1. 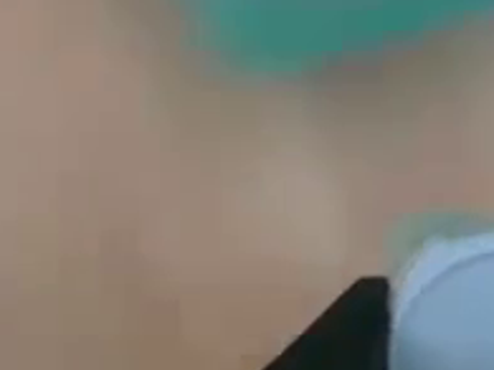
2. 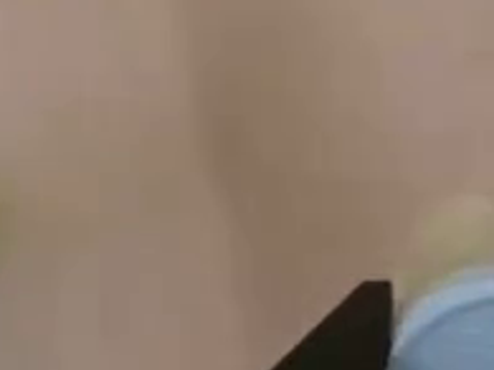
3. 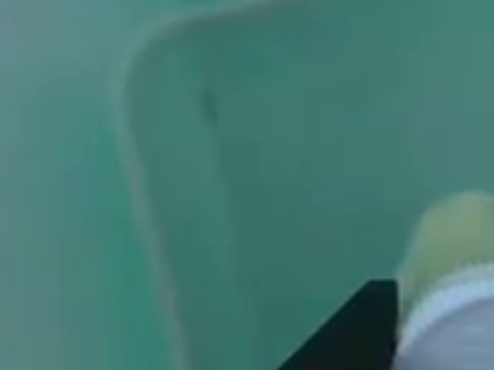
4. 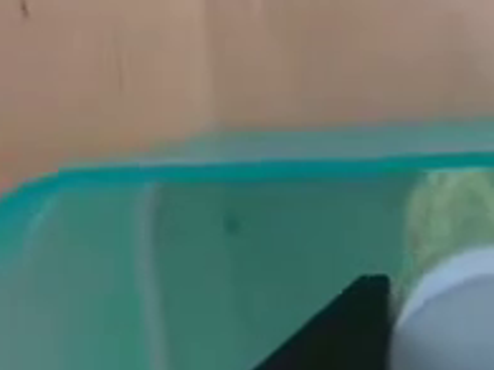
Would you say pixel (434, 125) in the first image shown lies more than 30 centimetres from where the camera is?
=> No.
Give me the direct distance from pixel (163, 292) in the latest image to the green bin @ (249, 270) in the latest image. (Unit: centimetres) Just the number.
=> 1.8
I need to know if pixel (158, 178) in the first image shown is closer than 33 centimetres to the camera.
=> Yes.
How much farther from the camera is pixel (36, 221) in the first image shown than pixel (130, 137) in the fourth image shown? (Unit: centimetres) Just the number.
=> 4.0
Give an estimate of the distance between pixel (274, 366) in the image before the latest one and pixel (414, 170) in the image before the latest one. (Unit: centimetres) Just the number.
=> 4.8
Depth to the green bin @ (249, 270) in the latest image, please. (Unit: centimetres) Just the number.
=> 16.7
